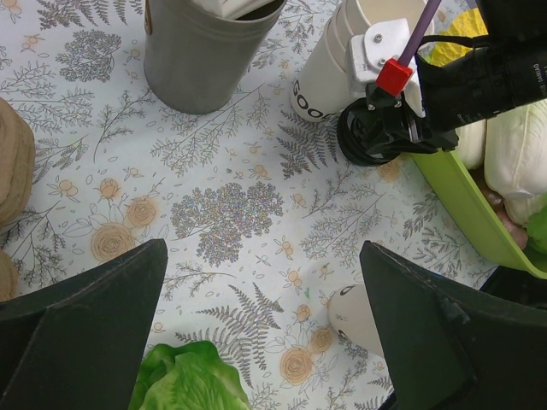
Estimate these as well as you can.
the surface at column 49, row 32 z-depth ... 34 cm
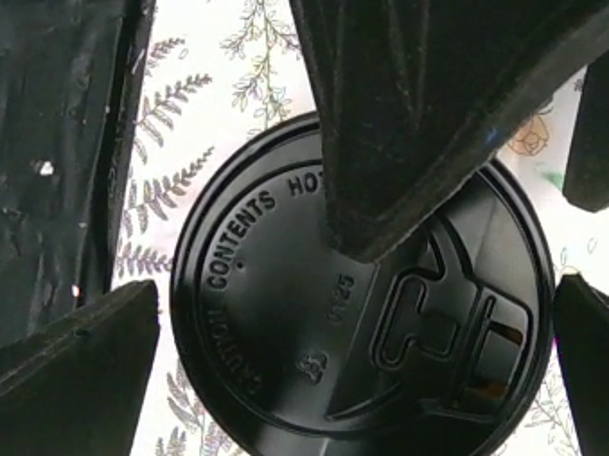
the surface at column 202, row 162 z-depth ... 29 cm
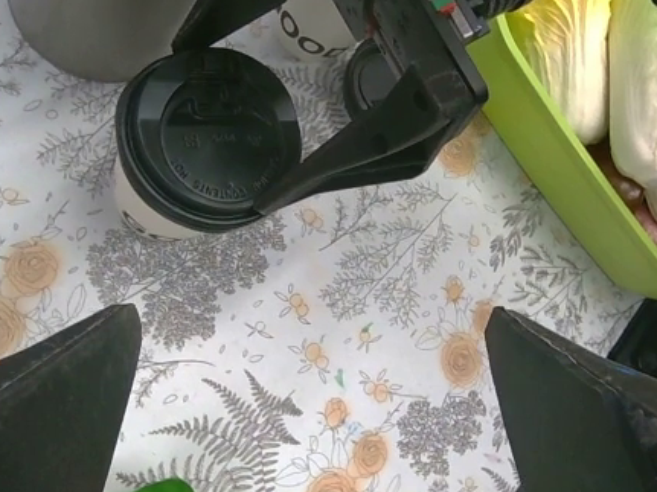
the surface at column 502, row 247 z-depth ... 51 cm
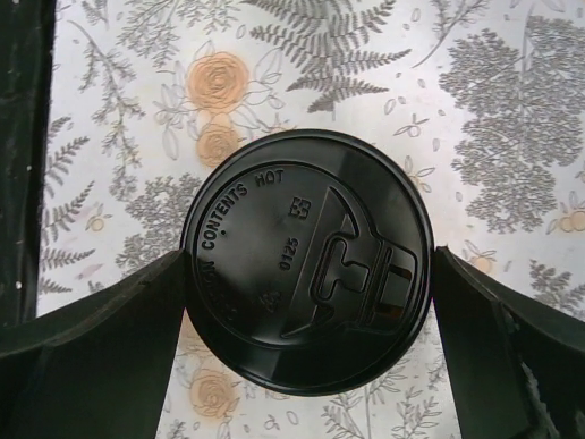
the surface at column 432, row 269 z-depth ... 14 cm
